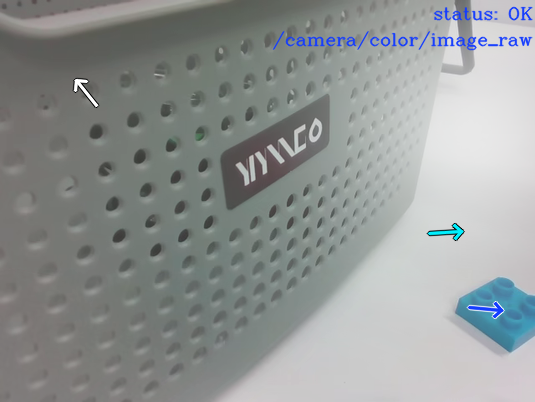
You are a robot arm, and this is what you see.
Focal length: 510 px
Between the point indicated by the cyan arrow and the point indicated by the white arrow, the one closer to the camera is the point indicated by the white arrow.
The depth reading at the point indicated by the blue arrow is twenty-four centimetres.
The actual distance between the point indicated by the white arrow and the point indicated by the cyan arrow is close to twenty-six centimetres.
